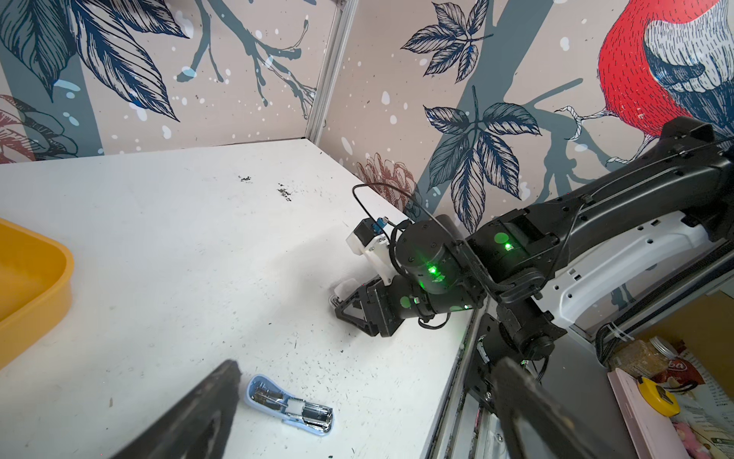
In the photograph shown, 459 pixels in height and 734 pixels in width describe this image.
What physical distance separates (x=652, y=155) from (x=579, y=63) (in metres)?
0.347

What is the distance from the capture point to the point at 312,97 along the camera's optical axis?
2.847 feet

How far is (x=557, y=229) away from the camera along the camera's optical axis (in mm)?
276

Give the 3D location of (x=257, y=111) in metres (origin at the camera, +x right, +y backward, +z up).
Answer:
(-0.307, -0.737, 0.301)

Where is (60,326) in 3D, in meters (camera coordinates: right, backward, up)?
(-0.331, -0.280, -0.104)

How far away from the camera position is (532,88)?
1.850 feet

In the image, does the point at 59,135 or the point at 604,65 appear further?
the point at 604,65

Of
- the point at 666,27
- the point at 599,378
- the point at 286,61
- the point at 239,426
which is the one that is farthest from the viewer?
the point at 286,61

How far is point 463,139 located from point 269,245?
53.5cm

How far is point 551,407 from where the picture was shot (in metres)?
0.070

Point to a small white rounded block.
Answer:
[344, 287]

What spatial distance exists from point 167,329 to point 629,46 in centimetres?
85.6

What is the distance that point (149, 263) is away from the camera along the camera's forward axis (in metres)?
0.370

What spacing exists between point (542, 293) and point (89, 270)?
0.621 m

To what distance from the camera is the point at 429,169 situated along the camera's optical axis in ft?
2.471

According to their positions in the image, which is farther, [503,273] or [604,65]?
[604,65]

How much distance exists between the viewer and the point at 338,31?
76.6 centimetres

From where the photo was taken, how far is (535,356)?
392 mm
